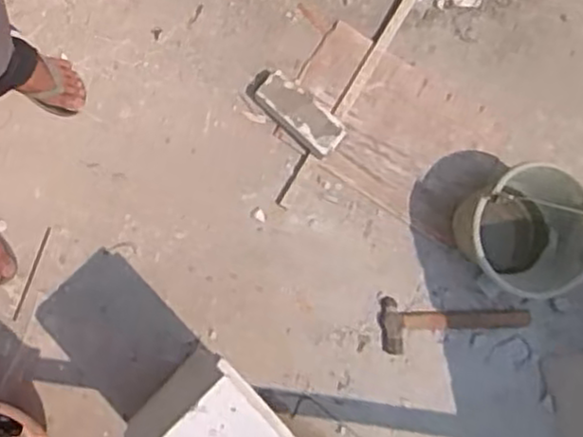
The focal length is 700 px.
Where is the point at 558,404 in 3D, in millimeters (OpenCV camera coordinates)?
(458, 321, 1455)

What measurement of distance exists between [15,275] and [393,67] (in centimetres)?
90.2

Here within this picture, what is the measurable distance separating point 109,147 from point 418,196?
0.638m

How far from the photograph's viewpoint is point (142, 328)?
1.394 m

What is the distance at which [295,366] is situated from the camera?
4.725 ft

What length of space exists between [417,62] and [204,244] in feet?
1.974

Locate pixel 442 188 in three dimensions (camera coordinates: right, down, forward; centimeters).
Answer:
(28.9, -6.9, 151.0)

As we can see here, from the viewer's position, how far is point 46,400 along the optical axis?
1.332 meters

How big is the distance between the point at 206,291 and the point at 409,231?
16.82 inches

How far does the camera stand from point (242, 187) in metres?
1.466

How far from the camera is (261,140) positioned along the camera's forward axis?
1481mm

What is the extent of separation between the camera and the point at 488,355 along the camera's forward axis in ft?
4.968

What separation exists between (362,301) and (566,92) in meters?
0.629

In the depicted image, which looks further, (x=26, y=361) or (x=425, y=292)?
(x=425, y=292)

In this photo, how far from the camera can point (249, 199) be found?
1.466 m

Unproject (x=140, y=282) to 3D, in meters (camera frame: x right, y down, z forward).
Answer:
(-0.306, 0.128, 1.402)

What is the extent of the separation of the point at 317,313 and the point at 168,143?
453 mm

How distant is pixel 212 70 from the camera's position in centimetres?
147.4

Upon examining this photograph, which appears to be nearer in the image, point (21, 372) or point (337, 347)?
point (21, 372)

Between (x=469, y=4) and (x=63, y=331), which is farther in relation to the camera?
(x=469, y=4)

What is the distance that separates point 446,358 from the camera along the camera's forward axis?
59.20 inches
